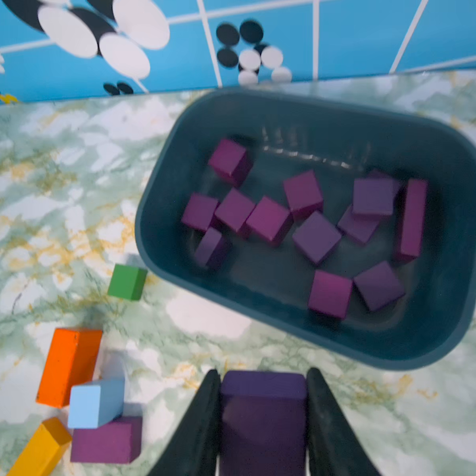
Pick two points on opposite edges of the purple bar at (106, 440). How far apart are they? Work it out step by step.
Physical size: about 5.9 cm
Opposite edges: (72, 440), (141, 440)
Size in the image = 141 - 72 = 69 px
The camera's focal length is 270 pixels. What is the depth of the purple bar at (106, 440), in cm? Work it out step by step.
Distance from the camera = focal length * physical size / size in the image = 270 * 5.9 / 69 = 23.1 cm
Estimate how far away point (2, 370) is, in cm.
27.5
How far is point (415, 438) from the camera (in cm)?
19.7
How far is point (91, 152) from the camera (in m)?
0.330
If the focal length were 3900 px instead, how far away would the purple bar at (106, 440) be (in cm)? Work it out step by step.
Distance from the camera = focal length * physical size / size in the image = 3900 * 5.9 / 69 = 333.5 cm
